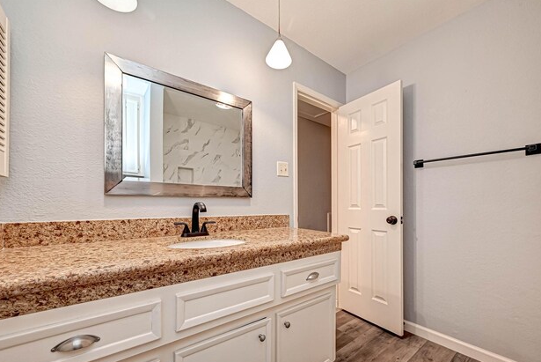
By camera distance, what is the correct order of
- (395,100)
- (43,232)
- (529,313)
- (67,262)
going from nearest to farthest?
(67,262) → (43,232) → (529,313) → (395,100)

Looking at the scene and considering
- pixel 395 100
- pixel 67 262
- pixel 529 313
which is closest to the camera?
pixel 67 262

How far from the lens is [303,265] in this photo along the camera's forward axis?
122 centimetres

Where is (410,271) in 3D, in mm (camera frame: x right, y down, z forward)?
(1153, 746, 2012)

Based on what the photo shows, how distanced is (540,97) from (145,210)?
2.33m

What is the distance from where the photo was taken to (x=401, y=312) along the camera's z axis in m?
1.88

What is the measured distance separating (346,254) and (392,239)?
21.5 inches

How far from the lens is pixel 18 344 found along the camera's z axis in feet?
1.97

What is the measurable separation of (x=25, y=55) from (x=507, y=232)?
2687mm

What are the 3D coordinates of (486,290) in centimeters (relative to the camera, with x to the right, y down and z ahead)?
(142, 72, 160)

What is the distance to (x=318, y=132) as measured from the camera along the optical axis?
150 inches

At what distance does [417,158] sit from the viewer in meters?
2.00

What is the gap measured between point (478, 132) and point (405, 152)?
1.64 feet

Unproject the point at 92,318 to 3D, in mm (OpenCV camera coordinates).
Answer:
(-492, 381, 686)

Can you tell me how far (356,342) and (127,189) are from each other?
189 cm

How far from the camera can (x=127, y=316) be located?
741 mm

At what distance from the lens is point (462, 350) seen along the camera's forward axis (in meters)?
1.69

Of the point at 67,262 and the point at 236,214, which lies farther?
the point at 236,214

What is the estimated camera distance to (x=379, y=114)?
2083 millimetres

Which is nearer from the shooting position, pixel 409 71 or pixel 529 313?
pixel 529 313

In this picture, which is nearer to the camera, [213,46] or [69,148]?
[69,148]

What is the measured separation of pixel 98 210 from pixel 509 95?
2.45 metres

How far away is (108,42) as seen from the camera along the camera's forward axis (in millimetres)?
1241
